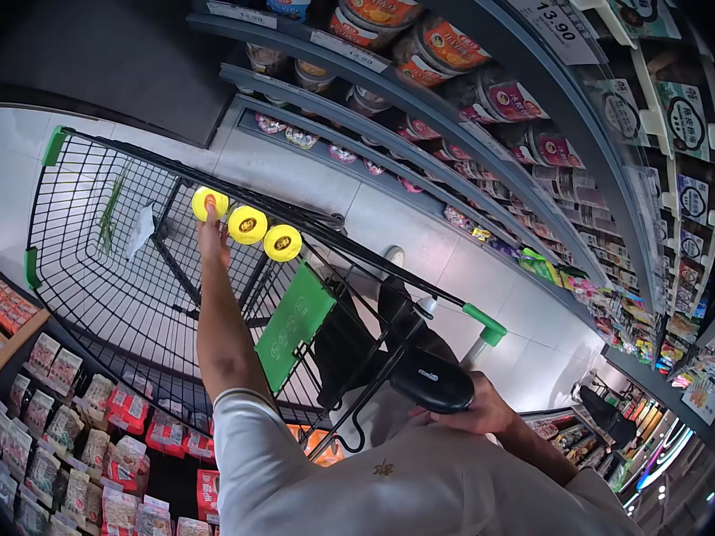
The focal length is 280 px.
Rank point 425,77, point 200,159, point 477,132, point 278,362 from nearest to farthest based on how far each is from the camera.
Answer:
point 425,77, point 477,132, point 278,362, point 200,159

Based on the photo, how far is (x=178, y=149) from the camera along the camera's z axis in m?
0.858

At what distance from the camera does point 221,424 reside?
0.231 m

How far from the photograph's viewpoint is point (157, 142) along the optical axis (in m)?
0.830

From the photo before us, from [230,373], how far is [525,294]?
1.909 metres

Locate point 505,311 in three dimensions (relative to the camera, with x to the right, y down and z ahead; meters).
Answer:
(1.022, 0.292, 1.686)

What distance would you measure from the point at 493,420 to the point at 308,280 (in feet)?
1.441

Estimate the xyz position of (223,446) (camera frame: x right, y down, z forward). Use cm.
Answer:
(-13.9, 18.3, 21.4)

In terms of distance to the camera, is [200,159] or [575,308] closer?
[200,159]

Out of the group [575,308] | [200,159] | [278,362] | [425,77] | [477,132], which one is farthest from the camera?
[575,308]

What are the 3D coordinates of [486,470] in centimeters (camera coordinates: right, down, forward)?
(13.1, 20.1, 19.6)

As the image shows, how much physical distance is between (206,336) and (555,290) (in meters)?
2.224

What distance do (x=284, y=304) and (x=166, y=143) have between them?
89.7 centimetres

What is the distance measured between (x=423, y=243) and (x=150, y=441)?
1.657 meters

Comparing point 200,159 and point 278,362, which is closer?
point 278,362

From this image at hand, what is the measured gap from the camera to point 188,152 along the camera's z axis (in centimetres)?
87.9

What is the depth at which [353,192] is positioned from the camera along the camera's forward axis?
115.7 centimetres

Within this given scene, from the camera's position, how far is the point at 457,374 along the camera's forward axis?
0.286 metres

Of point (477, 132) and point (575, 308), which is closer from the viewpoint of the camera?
point (477, 132)

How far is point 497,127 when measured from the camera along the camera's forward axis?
13.28 inches

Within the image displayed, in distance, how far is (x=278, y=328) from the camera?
595 millimetres

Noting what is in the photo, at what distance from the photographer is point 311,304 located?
1.753 feet

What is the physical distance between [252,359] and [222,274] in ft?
0.648
